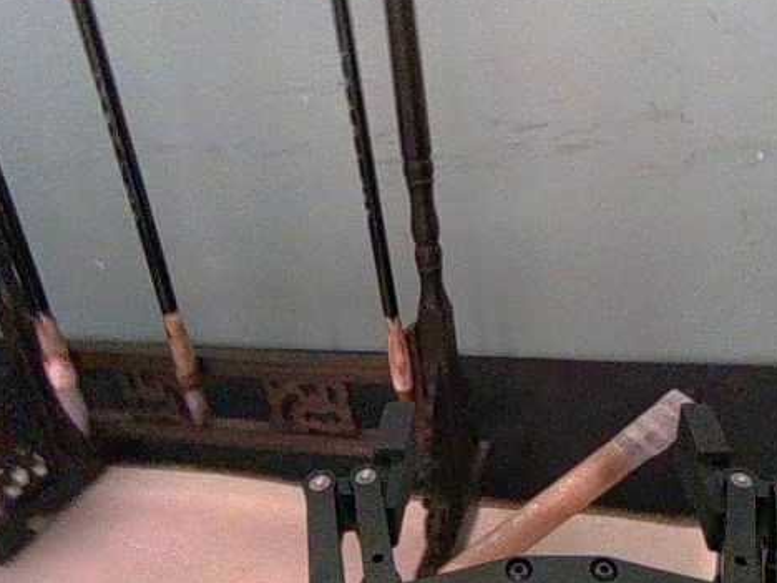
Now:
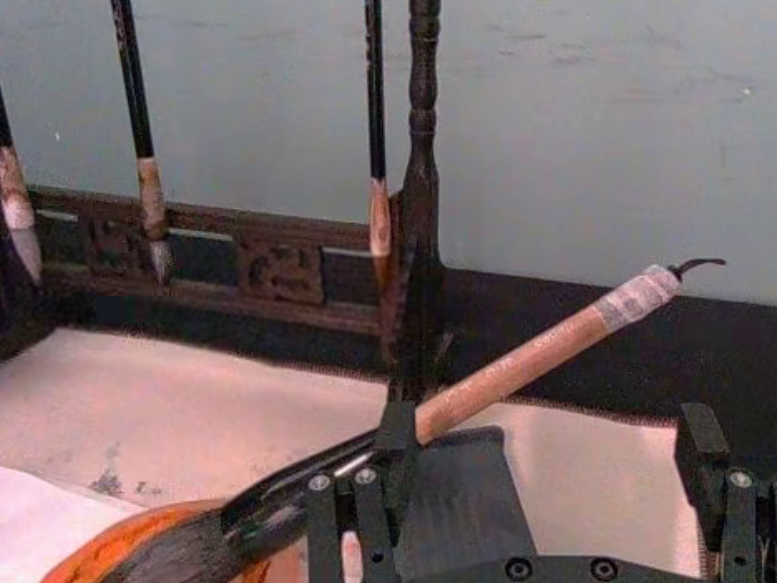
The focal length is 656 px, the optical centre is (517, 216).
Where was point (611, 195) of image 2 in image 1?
[636, 270]
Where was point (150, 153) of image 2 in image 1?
[174, 309]
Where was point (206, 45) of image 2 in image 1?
[225, 167]
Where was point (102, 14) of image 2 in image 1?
hidden
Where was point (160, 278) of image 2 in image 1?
[198, 422]
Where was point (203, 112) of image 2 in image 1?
[229, 229]
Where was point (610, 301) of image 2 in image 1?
[630, 436]
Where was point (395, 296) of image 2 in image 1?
[422, 428]
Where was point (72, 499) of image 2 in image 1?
out of view
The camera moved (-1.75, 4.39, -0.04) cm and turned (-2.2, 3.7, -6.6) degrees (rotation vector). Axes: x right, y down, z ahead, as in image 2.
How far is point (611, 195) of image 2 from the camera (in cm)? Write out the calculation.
In image 1: (636, 270)
Lens distortion: small
Without the rotation = (636, 270) rotated by (2.2, -3.7, 6.6) degrees = (587, 255)
Parallax in y = 255 − 195 = 60 px
Pixels from centre = 255 − 216 = 39 px
Depth = (focal length × move down − pixels from centre × move ahead) / parallax = (656 × 4.39 − 39 × (-0.04)) / 60 = (2879.84 − (-1.56)) / 60 = 2881.4 / 60 = 48.0 cm
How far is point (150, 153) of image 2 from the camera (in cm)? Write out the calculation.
In image 1: (174, 309)
Lens distortion: small
Without the rotation = (174, 309) rotated by (2.2, -3.7, 6.6) degrees = (112, 243)
Parallax in y = 243 − 153 = 90 px
Pixels from centre = 243 − 216 = 27 px
Depth = (focal length × move down − pixels from centre × move ahead) / parallax = (656 × 4.39 − 27 × (-0.04)) / 90 = (2879.84 − (-1.08)) / 90 = 2880.92 / 90 = 32.0 cm
